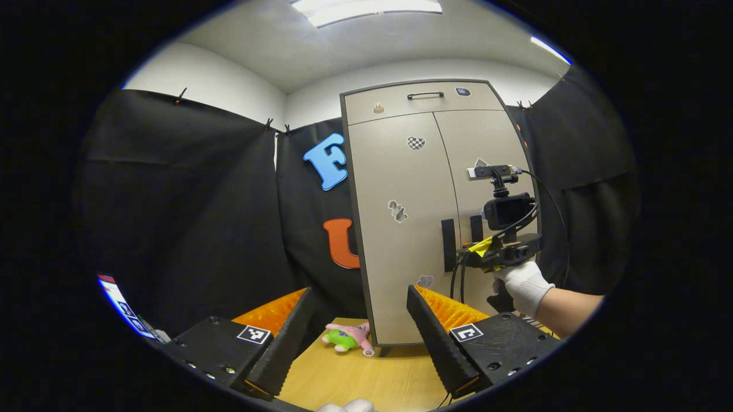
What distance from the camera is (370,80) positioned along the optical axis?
123.7cm

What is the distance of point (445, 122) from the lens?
43.2cm

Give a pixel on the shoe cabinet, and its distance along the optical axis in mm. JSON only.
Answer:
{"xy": [426, 218], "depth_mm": 441}

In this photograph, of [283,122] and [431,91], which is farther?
[283,122]

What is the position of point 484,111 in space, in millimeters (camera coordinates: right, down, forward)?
(349, -319, 402)

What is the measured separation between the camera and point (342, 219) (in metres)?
0.929

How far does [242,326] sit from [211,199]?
788 mm

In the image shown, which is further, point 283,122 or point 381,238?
point 283,122

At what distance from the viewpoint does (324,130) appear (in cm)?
97.8

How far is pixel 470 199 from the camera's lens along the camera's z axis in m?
0.422

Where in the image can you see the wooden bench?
(365, 380)

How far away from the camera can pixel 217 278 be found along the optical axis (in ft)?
1.707

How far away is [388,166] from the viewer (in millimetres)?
462

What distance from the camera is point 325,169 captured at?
3.157ft

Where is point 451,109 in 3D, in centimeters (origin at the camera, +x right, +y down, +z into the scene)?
(24.6, -31.7, 42.9)

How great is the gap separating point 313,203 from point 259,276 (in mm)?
510

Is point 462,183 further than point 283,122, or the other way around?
point 283,122

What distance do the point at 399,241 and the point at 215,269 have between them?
2.373ft

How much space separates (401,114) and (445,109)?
0.433ft
